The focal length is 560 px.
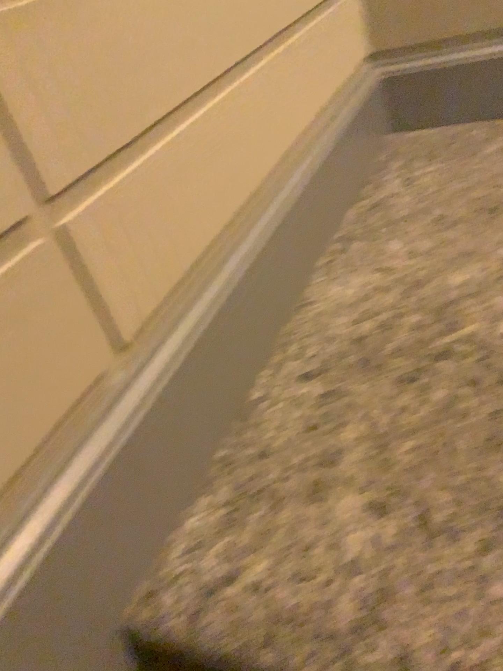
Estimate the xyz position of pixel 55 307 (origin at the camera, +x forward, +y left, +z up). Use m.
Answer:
(0.89, 0.31, 0.03)

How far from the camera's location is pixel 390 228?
1.87m

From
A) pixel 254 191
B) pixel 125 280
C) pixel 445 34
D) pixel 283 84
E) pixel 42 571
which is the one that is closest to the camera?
pixel 42 571

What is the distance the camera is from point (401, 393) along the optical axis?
4.09 feet

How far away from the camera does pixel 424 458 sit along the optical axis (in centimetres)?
109

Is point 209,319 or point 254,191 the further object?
point 254,191

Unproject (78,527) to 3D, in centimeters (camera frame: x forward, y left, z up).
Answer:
(89, 27, -32)

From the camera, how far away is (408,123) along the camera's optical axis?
2.56 meters

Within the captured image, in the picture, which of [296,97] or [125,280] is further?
[296,97]

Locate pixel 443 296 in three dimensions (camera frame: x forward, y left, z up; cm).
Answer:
(148, -51, 9)

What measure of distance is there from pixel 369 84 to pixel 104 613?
84.3 inches

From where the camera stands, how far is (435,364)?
4.22ft

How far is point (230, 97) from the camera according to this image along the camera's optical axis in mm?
1354

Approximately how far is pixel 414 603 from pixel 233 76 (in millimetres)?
1198

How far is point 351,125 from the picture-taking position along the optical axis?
2066 mm

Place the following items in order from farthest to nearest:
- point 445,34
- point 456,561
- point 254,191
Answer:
point 445,34 → point 254,191 → point 456,561

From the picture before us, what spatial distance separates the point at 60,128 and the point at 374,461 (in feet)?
2.75

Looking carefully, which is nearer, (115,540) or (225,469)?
(115,540)

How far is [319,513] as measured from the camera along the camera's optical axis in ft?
3.45

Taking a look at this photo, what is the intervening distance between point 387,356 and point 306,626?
2.19 ft

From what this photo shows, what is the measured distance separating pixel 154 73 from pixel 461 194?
4.13 feet

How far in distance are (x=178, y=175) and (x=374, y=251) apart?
822mm

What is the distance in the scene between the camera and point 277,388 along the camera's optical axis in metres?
1.37
